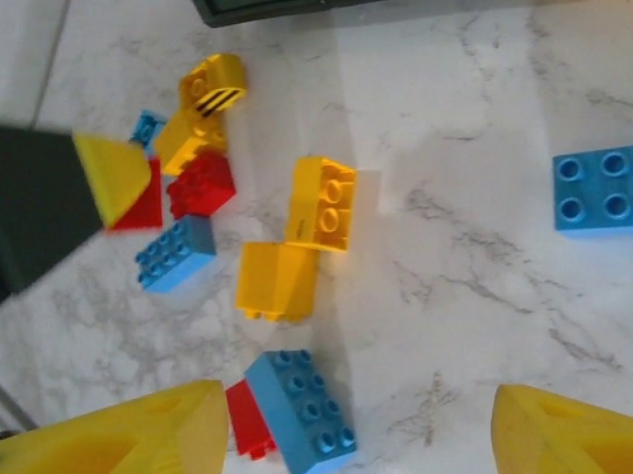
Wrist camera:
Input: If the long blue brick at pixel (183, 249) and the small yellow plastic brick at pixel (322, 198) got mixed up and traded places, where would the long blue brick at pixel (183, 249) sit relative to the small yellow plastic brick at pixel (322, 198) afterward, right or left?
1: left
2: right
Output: 2
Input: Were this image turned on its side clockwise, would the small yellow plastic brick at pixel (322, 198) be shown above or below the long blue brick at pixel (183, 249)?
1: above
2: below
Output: 2
